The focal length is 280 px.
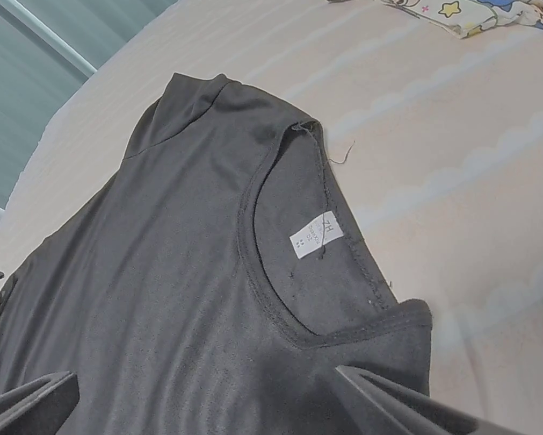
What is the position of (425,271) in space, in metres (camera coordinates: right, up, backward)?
(0.083, -0.027, -0.144)

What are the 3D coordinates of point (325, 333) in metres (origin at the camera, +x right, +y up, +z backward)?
(0.031, -0.061, -0.146)

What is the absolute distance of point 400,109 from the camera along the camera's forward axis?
20.0cm

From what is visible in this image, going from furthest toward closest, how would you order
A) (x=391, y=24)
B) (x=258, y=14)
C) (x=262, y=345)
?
(x=258, y=14), (x=391, y=24), (x=262, y=345)

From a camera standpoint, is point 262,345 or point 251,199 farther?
point 251,199

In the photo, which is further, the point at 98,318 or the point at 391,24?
the point at 391,24

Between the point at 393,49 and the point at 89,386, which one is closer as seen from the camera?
the point at 89,386

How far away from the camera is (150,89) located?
1.527 ft

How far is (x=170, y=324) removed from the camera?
186 millimetres

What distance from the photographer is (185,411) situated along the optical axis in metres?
0.145

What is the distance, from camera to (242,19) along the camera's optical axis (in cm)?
43.2

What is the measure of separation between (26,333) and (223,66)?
462mm

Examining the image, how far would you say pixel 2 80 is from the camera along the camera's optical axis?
1043 millimetres

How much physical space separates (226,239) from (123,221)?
0.479ft

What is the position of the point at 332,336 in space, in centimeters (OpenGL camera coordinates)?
(3.2, -5.7, -13.2)

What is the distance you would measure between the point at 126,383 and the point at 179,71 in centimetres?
47.3

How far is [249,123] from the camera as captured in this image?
254 mm

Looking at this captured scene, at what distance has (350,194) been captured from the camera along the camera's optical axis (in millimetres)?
186

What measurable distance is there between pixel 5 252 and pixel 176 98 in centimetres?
61.2

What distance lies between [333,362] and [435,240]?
86 mm

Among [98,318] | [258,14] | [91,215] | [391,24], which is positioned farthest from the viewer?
[258,14]

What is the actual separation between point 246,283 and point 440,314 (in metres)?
0.113

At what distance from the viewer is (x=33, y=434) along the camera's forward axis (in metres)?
0.044
